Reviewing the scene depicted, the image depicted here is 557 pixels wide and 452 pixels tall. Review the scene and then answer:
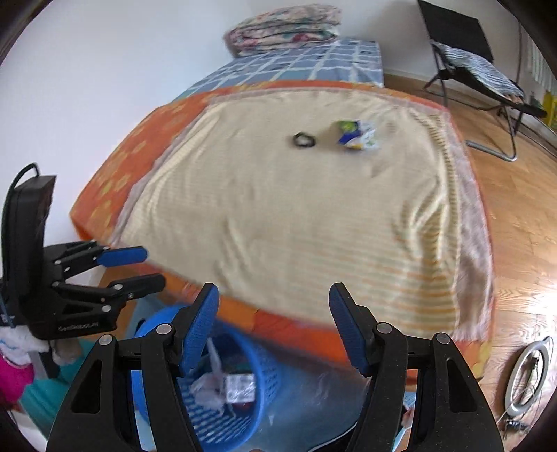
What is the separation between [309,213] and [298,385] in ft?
1.307

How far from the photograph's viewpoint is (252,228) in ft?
0.884

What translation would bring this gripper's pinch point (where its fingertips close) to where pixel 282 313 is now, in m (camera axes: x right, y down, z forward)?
(0.007, 0.050, 0.085)

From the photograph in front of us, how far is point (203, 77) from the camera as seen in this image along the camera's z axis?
3.299ft

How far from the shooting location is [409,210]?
0.232m

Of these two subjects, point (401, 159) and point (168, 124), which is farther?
point (168, 124)

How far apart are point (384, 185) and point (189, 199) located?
295 mm

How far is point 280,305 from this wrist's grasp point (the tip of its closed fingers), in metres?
0.099

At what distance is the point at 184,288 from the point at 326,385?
0.382 m

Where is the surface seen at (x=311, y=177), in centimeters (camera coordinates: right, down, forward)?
(5.2, -7.5, 29.2)

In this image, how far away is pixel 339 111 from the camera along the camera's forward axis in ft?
1.208

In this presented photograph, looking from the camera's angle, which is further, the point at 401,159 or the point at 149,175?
the point at 149,175

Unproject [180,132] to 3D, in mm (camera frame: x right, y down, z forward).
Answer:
(-260, -272, 508)

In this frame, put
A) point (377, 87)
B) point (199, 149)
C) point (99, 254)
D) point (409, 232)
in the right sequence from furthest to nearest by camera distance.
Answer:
point (377, 87), point (199, 149), point (409, 232), point (99, 254)

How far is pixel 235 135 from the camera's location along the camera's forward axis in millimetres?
393

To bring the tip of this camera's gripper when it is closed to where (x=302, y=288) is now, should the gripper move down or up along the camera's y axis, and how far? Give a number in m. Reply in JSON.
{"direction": "down", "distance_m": 0.024}

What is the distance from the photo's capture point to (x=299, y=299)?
21.6 cm

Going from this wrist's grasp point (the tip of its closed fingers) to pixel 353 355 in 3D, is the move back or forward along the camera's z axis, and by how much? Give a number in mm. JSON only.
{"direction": "back", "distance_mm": 57}

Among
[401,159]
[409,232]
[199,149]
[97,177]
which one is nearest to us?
[409,232]

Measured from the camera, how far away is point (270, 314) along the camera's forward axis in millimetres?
216

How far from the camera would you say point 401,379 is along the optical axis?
0.045 m

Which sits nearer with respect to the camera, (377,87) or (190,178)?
(190,178)

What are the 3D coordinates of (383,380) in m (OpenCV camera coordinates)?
(0.033, 0.045, 0.047)

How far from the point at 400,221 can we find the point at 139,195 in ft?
1.472

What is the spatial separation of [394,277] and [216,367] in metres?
0.392

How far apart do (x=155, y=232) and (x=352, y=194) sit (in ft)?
0.994

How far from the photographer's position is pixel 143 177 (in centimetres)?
41.0
